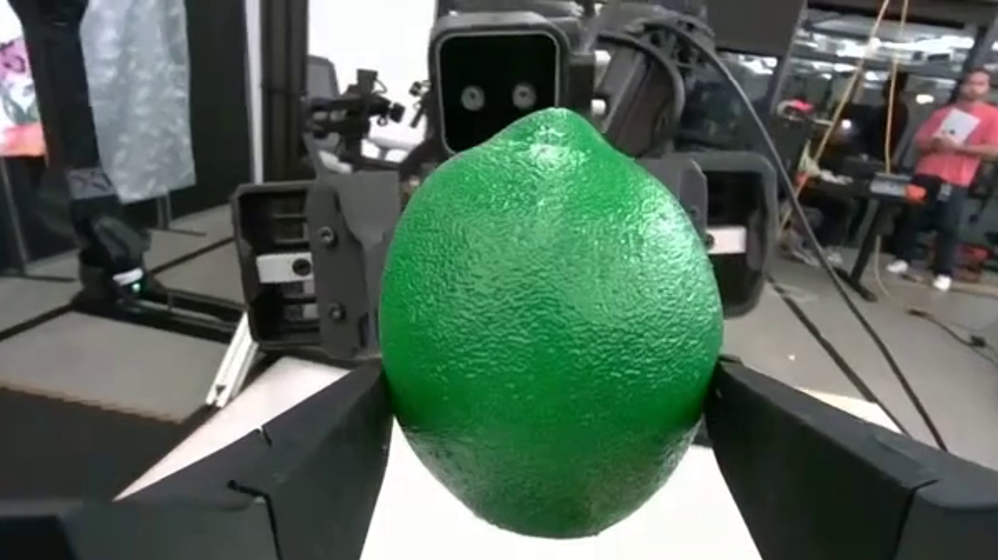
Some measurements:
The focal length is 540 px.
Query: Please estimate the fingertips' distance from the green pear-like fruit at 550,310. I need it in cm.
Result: 2.6 centimeters
